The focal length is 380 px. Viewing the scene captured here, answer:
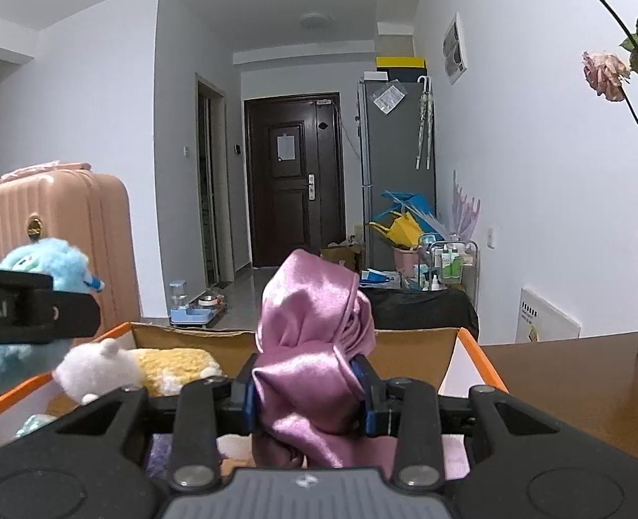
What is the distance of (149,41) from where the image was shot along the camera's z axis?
2.31 metres

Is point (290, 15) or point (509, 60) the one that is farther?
point (290, 15)

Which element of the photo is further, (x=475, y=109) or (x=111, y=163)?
(x=111, y=163)

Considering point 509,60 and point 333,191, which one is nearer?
point 509,60

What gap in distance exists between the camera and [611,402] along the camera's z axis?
0.27 m

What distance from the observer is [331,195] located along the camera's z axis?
467.3 cm

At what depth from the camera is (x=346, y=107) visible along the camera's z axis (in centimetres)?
443.7

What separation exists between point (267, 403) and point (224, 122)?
420.6 cm

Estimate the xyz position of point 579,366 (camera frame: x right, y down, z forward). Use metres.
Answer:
(0.298, 0.119, 0.352)

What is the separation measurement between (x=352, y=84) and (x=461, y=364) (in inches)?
182.83

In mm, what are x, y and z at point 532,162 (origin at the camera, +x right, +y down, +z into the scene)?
(746, -343, 1164)

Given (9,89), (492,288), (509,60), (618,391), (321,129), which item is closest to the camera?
(618,391)

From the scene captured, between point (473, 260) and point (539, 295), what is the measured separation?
673mm

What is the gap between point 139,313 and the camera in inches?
18.53

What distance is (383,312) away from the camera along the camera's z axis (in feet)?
3.60

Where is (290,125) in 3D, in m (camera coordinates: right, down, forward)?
(-0.349, -1.658, 4.544)

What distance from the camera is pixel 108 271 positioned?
40.1 cm

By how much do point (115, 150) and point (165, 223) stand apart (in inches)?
27.27

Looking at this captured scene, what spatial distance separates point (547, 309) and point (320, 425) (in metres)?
1.20

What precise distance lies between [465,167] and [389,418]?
6.953ft

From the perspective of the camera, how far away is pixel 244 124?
458.3 centimetres

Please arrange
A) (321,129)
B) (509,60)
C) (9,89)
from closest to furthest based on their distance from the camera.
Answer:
(509,60) < (9,89) < (321,129)

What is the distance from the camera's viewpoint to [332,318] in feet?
0.45
